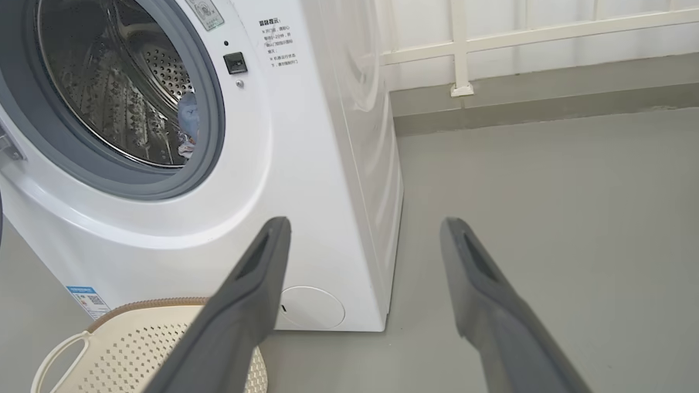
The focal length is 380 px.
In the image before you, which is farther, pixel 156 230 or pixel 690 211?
pixel 690 211

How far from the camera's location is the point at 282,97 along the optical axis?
0.384 meters

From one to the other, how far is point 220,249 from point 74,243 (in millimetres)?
255

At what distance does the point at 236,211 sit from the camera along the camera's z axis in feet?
1.673

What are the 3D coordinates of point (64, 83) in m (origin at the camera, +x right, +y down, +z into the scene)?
(-0.430, -0.171, 0.550)

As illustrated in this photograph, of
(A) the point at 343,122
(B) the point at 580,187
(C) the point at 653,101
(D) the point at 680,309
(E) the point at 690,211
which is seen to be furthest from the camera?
(C) the point at 653,101

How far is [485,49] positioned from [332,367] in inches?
35.89

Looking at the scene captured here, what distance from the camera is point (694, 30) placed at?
3.316 feet

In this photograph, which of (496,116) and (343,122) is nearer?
(343,122)

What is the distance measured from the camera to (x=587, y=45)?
107.6 cm

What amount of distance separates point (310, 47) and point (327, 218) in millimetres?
207

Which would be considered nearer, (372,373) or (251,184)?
(251,184)

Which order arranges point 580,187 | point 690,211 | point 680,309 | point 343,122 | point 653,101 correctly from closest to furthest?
1. point 343,122
2. point 680,309
3. point 690,211
4. point 580,187
5. point 653,101

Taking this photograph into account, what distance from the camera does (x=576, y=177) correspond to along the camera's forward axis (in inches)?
32.42

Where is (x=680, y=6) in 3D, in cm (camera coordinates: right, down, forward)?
(89.2, -50.9, 94.1)

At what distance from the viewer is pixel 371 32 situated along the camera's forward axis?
59.4 cm

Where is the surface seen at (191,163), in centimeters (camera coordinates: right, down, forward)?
(-20.1, -4.3, 47.8)

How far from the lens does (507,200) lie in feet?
2.673

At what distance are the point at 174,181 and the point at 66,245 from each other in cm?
25.3

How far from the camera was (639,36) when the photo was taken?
41.03 inches

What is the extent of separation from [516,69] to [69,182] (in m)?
1.165

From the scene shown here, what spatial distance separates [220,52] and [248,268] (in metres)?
0.363

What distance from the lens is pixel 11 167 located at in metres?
0.532
